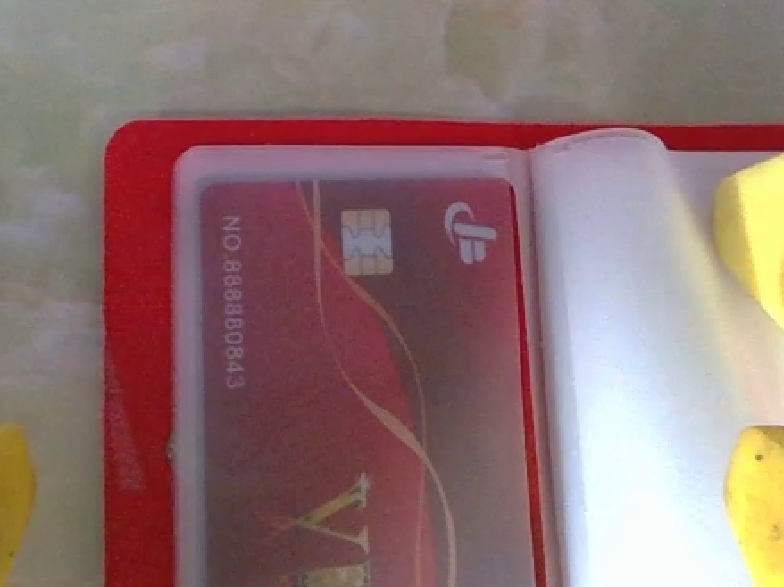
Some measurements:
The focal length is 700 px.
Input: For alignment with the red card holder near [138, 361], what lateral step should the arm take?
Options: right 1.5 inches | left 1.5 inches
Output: left 1.5 inches
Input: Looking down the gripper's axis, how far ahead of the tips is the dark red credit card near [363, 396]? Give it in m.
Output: 0.014 metres
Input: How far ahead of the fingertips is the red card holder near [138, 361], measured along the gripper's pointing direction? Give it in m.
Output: 0.016 metres
